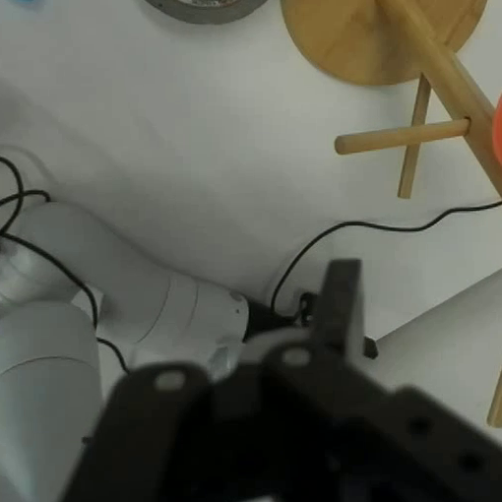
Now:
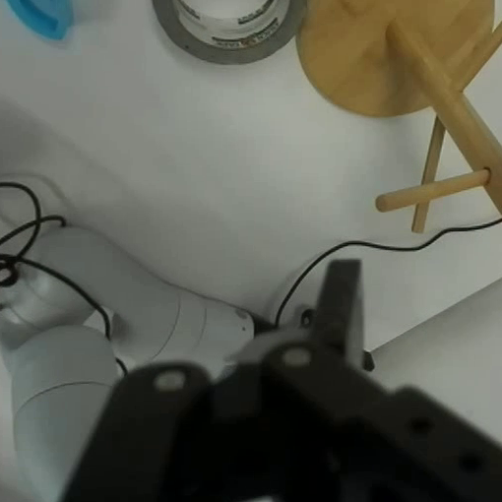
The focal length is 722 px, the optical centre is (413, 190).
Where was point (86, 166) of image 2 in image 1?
[67, 138]
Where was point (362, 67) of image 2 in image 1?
[351, 30]
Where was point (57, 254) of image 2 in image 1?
[40, 229]
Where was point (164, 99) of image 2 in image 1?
[146, 67]
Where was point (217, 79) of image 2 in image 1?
[199, 45]
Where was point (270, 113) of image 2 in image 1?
[257, 82]
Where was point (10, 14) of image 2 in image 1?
out of view
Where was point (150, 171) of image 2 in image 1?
[134, 144]
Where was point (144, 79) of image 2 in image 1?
[123, 45]
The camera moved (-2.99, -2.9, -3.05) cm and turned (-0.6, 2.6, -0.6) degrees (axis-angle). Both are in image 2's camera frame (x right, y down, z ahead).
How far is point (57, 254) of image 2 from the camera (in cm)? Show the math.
In image 1: (40, 229)
Lens distortion: small
Corrected for the turn = (40, 229) rotated by (0.6, -2.6, 0.6) degrees = (-3, 218)
Shift in x = -3 - 57 = -60 px
Pixels from centre = -3 - 413 = -416 px
Depth = (focal length · move right - pixels from centre · move ahead) / shift = (722 · (-2.99) - (-416) · (-3.05)) / (-60) = (-2158.78 - 1268.8) / (-60) = -3427.58 / (-60) = 57.1 cm
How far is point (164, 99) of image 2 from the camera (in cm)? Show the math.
In image 1: (146, 67)
Lens distortion: small
Corrected for the turn = (146, 67) rotated by (0.6, -2.6, 0.6) degrees = (109, 54)
Shift in x = 109 - 164 = -55 px
Pixels from centre = 109 - 413 = -304 px
Depth = (focal length · move right - pixels from centre · move ahead) / shift = (722 · (-2.99) - (-304) · (-3.05)) / (-55) = (-2158.78 - 927.2) / (-55) = -3085.98 / (-55) = 56.1 cm
